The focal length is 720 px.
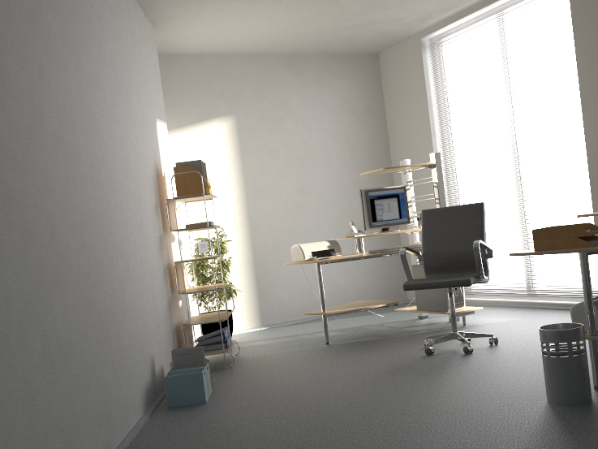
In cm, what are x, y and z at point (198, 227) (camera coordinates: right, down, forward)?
(-78, 3, 556)

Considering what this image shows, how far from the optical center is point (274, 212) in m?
7.94

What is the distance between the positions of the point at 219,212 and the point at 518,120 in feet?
10.3

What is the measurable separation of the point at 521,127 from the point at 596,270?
5.03 ft

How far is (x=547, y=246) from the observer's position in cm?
386

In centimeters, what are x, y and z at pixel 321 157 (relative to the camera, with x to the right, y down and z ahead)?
(26, -76, 827)

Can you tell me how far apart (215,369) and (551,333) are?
289 cm

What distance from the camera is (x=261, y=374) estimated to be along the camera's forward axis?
16.9ft

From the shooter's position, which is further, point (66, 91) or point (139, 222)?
point (139, 222)

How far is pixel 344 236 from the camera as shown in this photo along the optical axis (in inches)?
328

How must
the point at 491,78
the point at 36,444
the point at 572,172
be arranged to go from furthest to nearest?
the point at 491,78, the point at 572,172, the point at 36,444

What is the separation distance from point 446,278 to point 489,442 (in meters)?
2.07

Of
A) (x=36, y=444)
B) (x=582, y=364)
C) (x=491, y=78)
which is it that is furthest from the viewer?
(x=491, y=78)

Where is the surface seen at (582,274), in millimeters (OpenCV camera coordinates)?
(1446, 259, 3716)

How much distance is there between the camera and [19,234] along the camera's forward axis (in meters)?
2.63

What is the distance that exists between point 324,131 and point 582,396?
5.30 metres

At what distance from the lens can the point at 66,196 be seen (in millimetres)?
3263

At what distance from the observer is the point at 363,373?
4780 mm

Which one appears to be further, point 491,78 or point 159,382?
point 491,78

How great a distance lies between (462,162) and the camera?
7871 millimetres

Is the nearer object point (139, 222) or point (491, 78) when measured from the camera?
point (139, 222)

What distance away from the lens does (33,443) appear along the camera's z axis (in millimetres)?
2491

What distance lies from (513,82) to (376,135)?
6.31 ft
